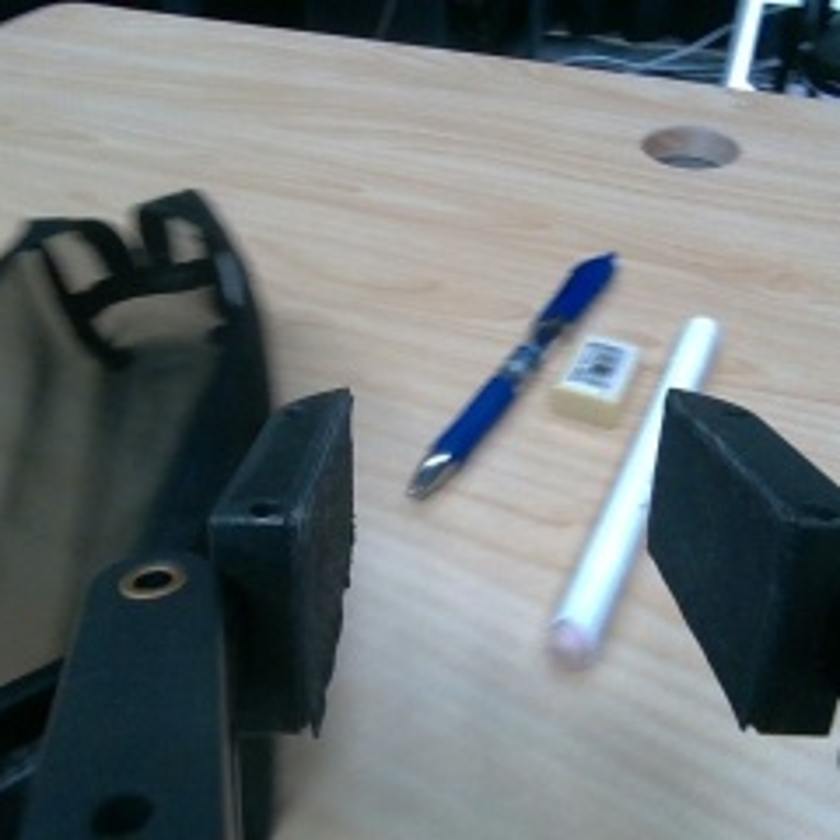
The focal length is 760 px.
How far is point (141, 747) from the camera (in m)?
0.051
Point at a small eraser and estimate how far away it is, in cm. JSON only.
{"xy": [586, 397], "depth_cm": 25.2}
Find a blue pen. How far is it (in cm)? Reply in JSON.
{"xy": [586, 281], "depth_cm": 30.0}
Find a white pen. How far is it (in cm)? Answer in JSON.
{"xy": [575, 628], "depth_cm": 19.2}
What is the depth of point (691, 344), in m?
0.268
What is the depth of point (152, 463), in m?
0.250
